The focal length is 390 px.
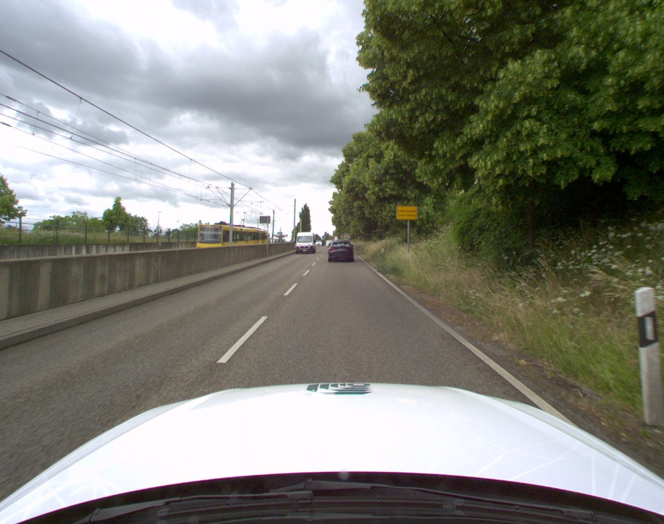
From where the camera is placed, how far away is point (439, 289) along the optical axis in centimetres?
1107

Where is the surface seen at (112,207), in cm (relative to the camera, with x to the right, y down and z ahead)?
(-2361, -585, 4181)

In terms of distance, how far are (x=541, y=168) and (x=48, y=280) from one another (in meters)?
9.70

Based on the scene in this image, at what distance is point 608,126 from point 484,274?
4.89 metres

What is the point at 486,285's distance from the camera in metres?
9.02

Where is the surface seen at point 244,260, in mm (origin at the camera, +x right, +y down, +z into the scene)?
(-5497, -103, 24664)

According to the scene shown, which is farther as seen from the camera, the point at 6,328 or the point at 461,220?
the point at 461,220

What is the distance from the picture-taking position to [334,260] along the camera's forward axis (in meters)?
27.5

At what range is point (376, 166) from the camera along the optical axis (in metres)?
22.1

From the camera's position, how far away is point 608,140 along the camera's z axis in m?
6.48

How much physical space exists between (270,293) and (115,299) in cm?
389

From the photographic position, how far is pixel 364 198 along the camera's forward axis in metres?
23.8

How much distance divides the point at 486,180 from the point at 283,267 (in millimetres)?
15403

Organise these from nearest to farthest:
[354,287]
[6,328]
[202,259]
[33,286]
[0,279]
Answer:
[6,328] → [0,279] → [33,286] → [354,287] → [202,259]

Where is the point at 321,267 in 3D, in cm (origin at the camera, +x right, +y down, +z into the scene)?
(-55, 25, 2158)

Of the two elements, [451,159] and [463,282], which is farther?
[463,282]

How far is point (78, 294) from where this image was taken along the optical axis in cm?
894

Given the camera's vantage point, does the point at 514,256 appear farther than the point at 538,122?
Yes

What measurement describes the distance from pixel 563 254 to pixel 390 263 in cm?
899

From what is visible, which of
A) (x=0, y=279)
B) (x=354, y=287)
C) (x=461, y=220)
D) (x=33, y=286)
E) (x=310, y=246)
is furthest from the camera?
(x=310, y=246)

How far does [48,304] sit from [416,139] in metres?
8.85

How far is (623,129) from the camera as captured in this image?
6191 mm

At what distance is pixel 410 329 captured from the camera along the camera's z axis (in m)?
6.62
